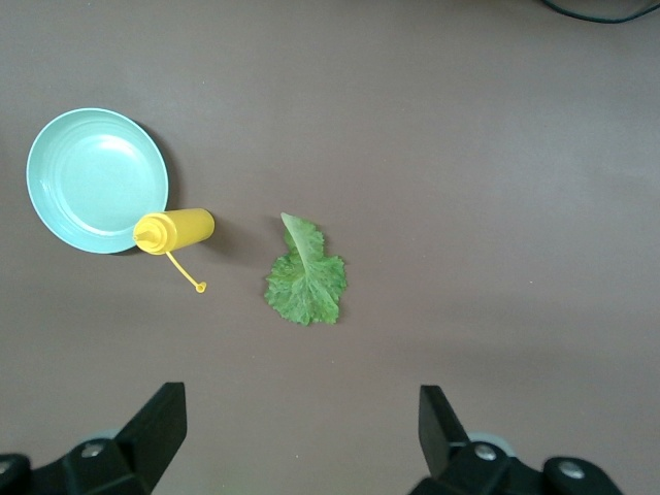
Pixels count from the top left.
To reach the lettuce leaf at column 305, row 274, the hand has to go left.
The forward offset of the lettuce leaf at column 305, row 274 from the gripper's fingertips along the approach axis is 40.2 centimeters.
